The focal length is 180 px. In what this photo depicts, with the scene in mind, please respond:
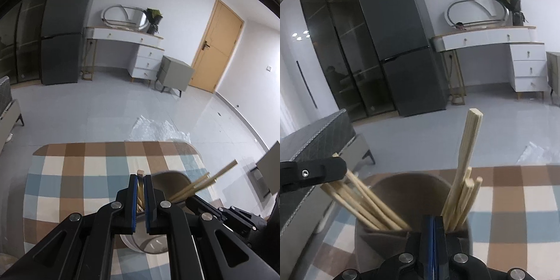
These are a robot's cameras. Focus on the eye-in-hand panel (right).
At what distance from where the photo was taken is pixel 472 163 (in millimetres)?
975

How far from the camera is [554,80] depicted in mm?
1255

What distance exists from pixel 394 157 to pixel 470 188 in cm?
120.2

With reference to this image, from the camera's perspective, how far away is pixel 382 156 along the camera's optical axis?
1.341 m

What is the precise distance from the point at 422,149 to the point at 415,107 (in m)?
0.713

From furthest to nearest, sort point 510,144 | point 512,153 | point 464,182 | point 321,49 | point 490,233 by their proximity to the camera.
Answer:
point 321,49, point 510,144, point 512,153, point 490,233, point 464,182

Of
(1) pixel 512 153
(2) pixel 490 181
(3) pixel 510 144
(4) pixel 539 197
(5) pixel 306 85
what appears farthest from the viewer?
(5) pixel 306 85

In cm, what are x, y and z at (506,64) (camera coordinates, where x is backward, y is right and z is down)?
(-182.1, 95.9, -92.1)

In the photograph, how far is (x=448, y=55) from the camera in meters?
1.892

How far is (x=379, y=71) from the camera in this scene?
1.812 m

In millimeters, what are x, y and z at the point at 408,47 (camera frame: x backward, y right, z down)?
(-1504, -115, -849)

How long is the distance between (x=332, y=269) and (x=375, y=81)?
1.872 meters

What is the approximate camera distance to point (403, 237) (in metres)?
0.140

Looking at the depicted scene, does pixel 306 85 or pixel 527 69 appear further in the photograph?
pixel 306 85

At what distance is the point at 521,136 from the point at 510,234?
993mm

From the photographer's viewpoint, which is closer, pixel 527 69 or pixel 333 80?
pixel 527 69

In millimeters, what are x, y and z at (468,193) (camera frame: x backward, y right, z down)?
(-100, 28, 30)

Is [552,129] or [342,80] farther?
[342,80]

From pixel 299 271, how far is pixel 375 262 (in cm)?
80.6

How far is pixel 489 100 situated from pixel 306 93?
2.357 m

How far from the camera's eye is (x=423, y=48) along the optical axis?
148.9cm

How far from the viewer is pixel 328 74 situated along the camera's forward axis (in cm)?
195.2

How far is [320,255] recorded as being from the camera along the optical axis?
30.2cm
